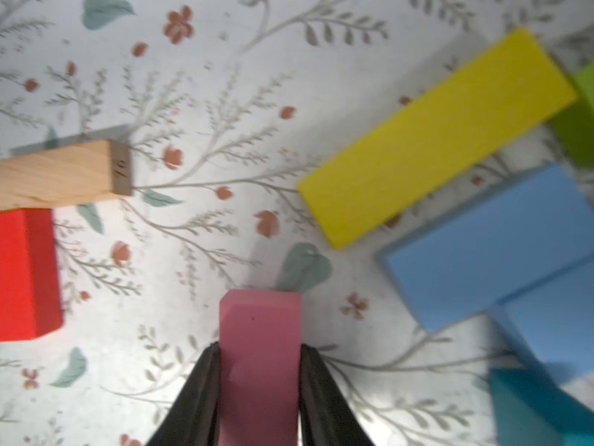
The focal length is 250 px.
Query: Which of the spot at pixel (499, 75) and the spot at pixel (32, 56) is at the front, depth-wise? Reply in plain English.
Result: Between the spot at pixel (499, 75) and the spot at pixel (32, 56), the one more in the foreground is the spot at pixel (499, 75).
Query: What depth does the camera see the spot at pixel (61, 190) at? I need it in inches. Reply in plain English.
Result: From the lens, the spot at pixel (61, 190) is about 4.1 inches away.
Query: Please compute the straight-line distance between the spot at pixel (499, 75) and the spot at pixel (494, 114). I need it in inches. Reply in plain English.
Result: In the real scene, the spot at pixel (499, 75) and the spot at pixel (494, 114) are separated by 0.5 inches, point to point.
